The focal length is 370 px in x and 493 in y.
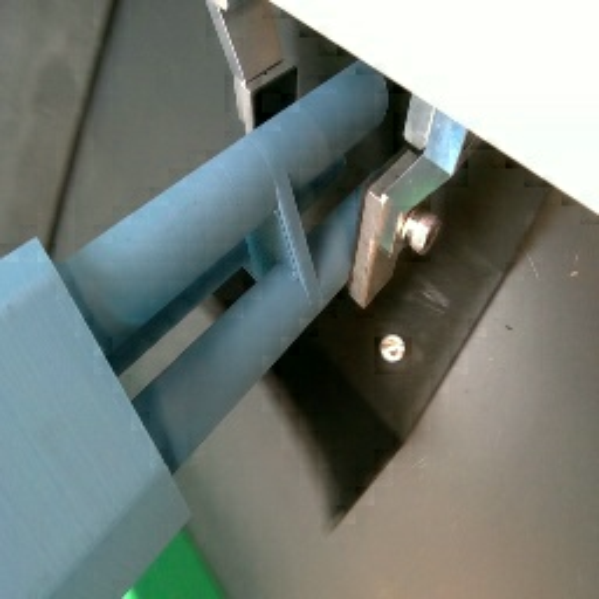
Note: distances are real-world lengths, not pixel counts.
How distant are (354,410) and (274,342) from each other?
0.080 meters

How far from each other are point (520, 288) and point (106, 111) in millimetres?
321

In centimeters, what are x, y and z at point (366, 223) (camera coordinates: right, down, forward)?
(2.4, -2.0, 12.2)

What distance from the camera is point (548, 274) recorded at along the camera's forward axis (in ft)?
0.481

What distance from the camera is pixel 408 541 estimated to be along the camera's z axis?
0.579 feet

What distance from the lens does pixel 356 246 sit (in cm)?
13.1

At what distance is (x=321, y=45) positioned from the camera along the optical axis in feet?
0.641

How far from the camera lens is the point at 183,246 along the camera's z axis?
0.097 m

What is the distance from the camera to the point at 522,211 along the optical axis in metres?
0.147

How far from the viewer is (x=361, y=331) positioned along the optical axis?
0.182 m

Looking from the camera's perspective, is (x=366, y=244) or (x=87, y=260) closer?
(x=87, y=260)

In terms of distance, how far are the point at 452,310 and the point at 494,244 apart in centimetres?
2.6

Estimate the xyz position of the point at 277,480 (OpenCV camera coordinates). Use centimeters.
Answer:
(-0.9, 8.0, 21.7)

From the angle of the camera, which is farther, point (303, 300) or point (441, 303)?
point (441, 303)

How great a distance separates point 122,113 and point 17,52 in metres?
0.091

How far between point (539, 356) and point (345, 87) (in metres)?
0.112

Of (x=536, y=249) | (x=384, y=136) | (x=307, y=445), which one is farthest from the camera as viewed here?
(x=307, y=445)

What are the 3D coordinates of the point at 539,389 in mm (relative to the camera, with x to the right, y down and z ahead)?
(101, 27, 148)

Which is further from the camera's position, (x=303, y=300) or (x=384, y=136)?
(x=384, y=136)

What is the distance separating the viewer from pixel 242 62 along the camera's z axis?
5.39 inches

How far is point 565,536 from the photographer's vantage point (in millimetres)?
144

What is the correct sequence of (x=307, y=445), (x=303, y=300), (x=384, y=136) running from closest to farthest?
(x=303, y=300)
(x=384, y=136)
(x=307, y=445)
